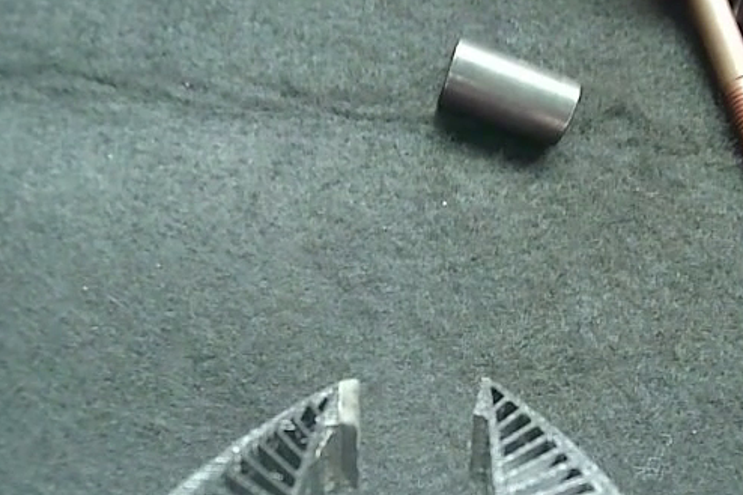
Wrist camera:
Would the lone sleeve make it through a 4.2 cm-wide passage? Return a boolean.
true

